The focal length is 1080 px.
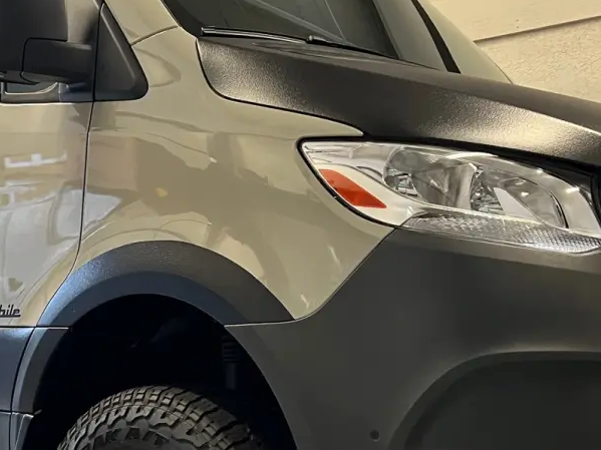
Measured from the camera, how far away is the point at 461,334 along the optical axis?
1.75 metres

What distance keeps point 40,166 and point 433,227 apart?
3.21ft

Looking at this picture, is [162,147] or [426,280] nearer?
[426,280]

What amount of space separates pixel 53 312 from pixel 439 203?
887mm

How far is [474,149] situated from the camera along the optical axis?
1.90 metres

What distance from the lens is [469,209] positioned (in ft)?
6.09

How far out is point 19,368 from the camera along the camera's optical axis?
2.33 m

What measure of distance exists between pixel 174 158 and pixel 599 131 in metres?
0.78

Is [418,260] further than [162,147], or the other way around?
[162,147]

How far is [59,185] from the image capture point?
2.32 metres

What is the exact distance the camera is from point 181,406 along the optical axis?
203 centimetres

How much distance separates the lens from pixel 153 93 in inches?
85.7

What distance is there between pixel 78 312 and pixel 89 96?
0.46 m

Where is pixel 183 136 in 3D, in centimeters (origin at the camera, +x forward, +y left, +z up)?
(211, 23, 17)

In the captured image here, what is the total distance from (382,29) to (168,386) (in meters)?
1.25

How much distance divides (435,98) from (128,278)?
684mm

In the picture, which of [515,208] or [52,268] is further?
[52,268]

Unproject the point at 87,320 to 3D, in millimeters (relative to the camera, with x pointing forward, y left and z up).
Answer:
(2273, 456, -204)

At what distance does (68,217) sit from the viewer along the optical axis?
2294mm

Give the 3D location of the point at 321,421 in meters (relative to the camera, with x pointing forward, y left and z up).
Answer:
(1.84, -0.03, -0.34)

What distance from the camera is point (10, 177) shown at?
7.96 feet
